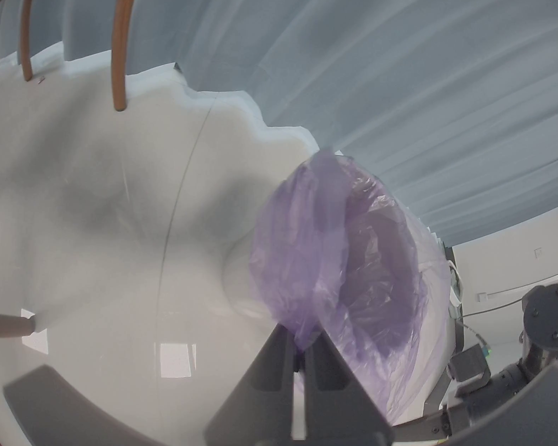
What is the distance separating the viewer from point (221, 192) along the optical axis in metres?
0.365

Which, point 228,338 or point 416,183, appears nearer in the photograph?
point 228,338

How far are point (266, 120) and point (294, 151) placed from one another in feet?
0.442

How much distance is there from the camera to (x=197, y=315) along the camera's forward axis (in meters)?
0.268

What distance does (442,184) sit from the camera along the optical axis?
2.074 feet

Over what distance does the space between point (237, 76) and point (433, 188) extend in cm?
89.1

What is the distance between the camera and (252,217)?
0.389 meters

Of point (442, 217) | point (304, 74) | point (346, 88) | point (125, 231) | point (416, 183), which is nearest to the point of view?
point (125, 231)

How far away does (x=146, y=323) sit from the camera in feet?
0.721

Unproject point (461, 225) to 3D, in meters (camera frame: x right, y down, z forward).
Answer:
(1.318, 0.018, 0.960)

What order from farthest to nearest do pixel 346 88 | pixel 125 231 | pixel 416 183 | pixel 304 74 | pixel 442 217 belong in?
1. pixel 442 217
2. pixel 416 183
3. pixel 346 88
4. pixel 304 74
5. pixel 125 231

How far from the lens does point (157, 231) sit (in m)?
0.275

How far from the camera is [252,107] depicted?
480 millimetres

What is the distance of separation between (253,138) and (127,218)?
349 millimetres

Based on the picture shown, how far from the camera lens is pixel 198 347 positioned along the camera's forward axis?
248 mm

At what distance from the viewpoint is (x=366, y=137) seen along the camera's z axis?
20.43 inches

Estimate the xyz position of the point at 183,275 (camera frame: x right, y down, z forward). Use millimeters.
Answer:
(-157, 85, 278)

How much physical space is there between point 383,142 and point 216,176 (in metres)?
0.511

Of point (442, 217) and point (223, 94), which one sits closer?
point (223, 94)

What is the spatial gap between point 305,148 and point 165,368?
2.081 feet

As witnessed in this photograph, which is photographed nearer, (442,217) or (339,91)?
(339,91)

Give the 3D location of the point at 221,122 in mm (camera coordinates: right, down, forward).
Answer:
(-147, -250, 418)

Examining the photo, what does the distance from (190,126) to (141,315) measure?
0.378 meters
